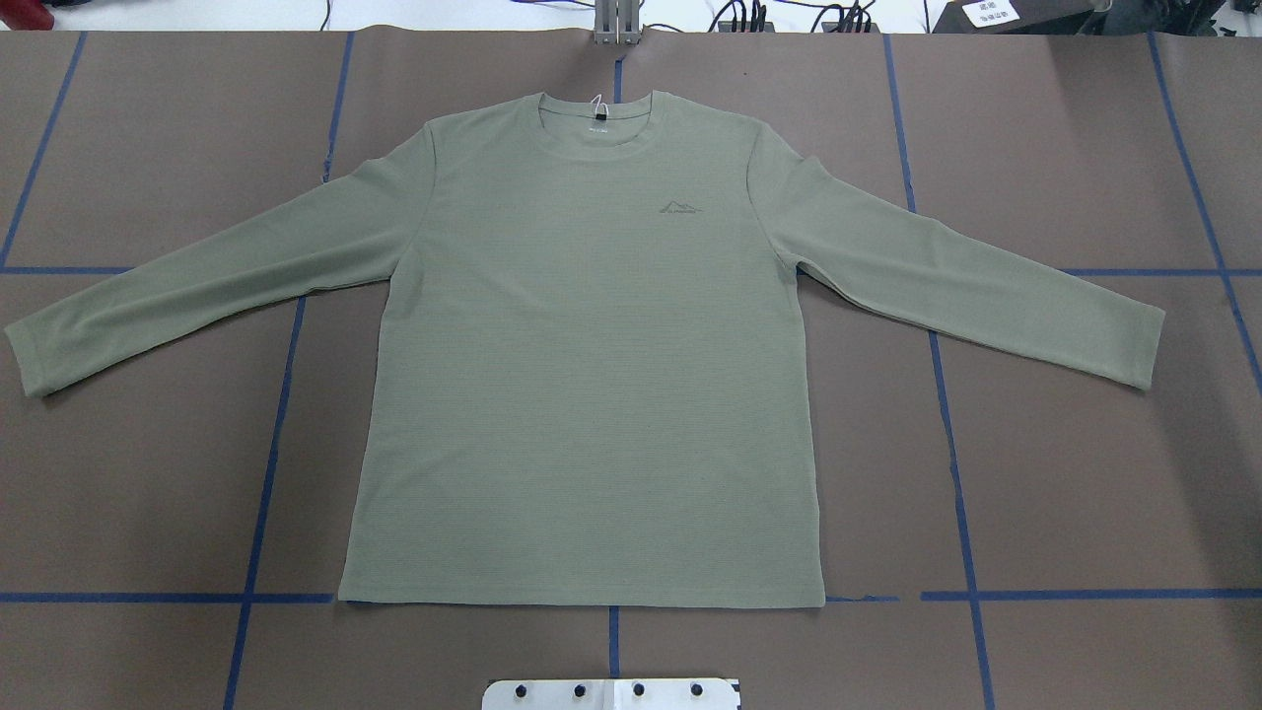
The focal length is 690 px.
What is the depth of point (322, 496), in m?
0.79
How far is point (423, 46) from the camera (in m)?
1.03
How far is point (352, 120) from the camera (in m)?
0.98
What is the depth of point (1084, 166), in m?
0.97
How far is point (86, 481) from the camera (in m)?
0.79
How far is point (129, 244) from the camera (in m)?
0.90
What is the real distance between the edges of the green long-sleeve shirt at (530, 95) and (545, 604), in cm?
68.5
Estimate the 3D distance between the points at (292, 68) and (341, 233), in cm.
30.8
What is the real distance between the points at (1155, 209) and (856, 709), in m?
0.78
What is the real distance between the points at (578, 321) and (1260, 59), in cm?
109.4
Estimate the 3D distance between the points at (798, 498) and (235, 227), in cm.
80.3
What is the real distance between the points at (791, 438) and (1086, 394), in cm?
37.5
